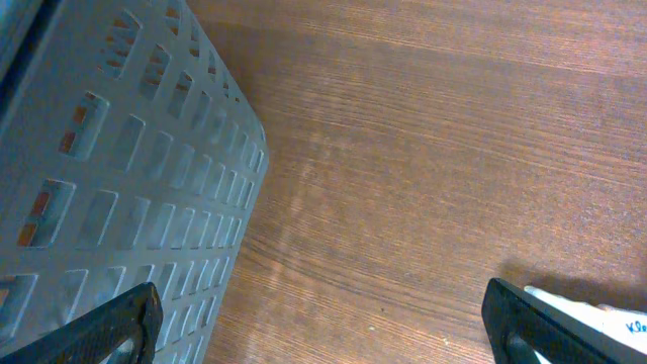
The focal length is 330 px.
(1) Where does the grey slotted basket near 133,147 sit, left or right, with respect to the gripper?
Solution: Left
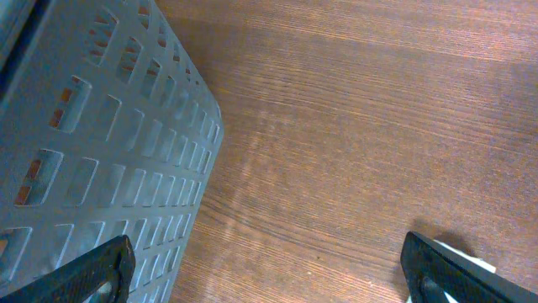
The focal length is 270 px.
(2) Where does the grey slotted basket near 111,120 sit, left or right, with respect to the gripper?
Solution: Left
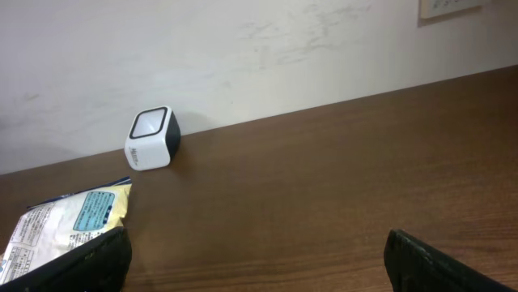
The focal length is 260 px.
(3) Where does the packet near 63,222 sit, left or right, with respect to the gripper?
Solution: Left
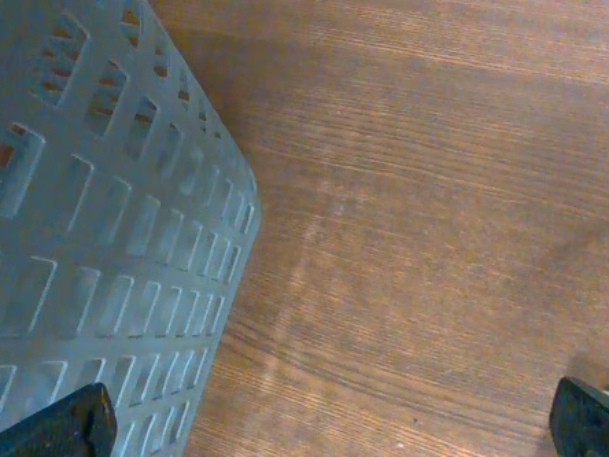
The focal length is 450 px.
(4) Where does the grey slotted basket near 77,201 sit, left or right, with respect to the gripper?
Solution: Left
